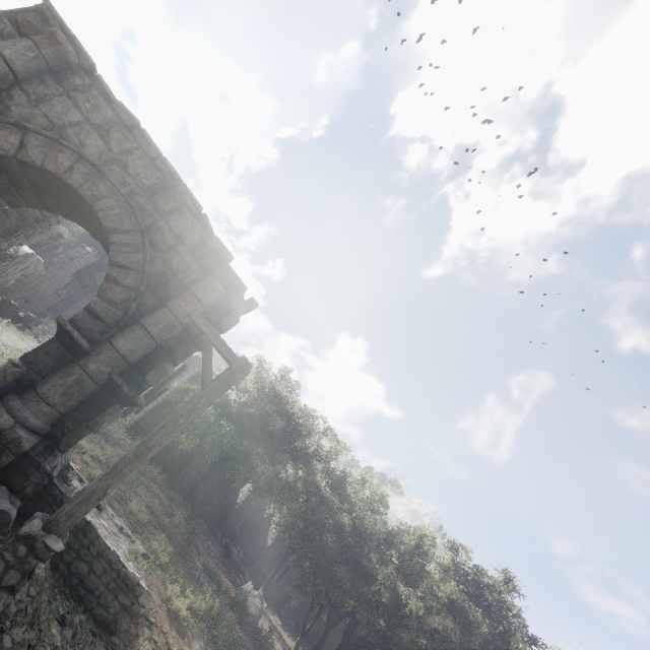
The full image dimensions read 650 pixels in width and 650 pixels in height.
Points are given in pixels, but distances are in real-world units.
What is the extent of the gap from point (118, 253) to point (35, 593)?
6.14 metres

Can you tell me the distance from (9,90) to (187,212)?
3.67 metres

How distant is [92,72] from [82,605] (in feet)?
35.7

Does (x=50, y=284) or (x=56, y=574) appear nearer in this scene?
(x=56, y=574)

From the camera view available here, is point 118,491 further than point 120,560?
Yes

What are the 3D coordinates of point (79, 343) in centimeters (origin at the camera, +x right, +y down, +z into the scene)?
(-468, 36, 620)

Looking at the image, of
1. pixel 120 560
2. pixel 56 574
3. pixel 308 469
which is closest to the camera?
pixel 56 574

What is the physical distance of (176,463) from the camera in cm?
2233

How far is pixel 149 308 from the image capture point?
7.12m

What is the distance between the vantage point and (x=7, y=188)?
284 inches

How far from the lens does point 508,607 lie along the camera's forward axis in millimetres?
23625

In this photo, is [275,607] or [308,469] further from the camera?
[275,607]

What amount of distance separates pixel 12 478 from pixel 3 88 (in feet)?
23.7

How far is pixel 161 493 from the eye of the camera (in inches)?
666

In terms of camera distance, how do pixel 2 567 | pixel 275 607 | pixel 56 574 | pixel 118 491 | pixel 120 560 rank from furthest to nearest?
pixel 275 607
pixel 118 491
pixel 120 560
pixel 56 574
pixel 2 567

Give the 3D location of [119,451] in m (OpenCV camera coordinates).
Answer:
(-9.21, 5.66, 14.55)

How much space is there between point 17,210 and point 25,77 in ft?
35.8

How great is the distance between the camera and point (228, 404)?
17812 millimetres

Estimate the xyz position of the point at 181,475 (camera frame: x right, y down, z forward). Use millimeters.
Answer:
(-9811, 10296, 22188)

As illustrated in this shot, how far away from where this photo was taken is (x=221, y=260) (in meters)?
7.98

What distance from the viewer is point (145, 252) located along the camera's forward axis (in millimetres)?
7098

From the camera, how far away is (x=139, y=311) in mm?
7016

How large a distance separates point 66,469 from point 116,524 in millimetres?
1897
